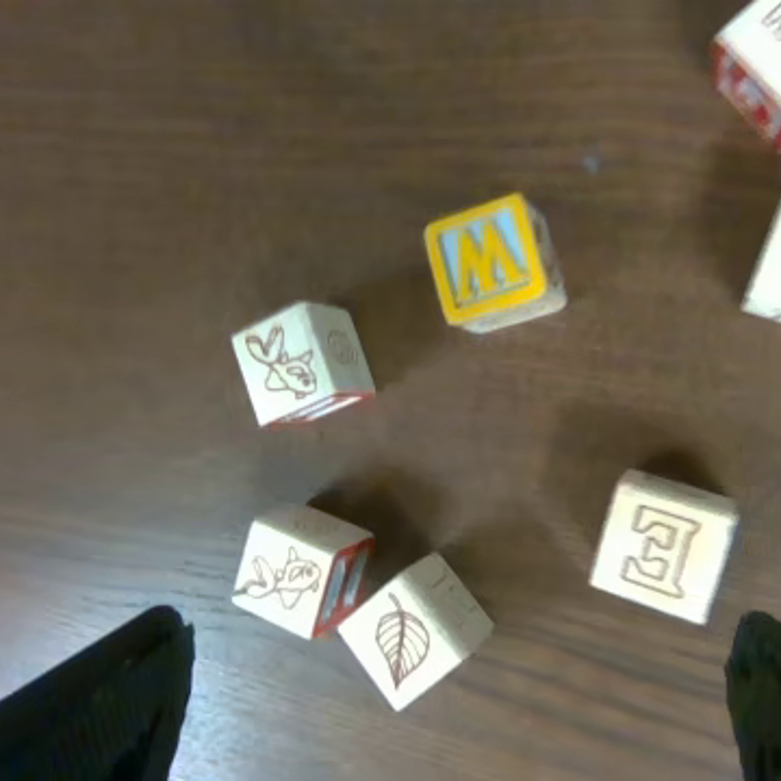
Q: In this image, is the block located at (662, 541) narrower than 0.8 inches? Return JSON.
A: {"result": false}
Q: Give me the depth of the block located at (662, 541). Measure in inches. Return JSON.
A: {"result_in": 7.2}
